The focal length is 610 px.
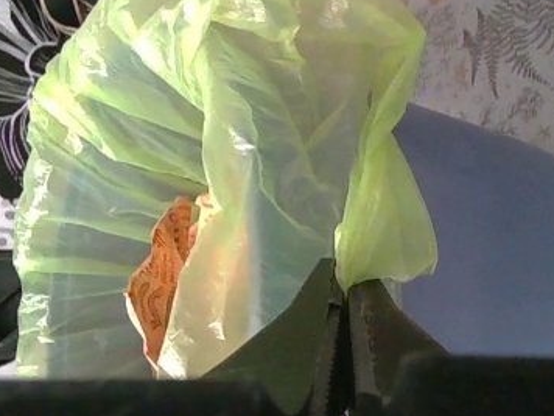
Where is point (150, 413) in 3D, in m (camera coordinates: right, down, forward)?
(-0.007, 0.011, 0.035)

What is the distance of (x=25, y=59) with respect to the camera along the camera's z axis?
84.0cm

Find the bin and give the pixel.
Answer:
(520,240)

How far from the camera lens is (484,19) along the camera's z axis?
0.445 meters

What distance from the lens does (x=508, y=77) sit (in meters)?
0.421

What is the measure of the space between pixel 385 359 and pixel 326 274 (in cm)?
4.5

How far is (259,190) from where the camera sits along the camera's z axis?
0.151 meters

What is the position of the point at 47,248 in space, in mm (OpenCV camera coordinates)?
(-98, 17, 272)

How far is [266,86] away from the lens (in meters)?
0.154

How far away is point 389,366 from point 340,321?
0.89 inches

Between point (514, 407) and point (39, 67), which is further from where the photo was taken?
point (39, 67)

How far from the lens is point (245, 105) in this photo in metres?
0.152

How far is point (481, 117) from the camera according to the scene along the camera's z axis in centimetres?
43.9

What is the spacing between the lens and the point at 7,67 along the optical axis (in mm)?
829

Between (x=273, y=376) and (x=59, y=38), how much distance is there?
2.883 feet

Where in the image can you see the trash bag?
(224,147)
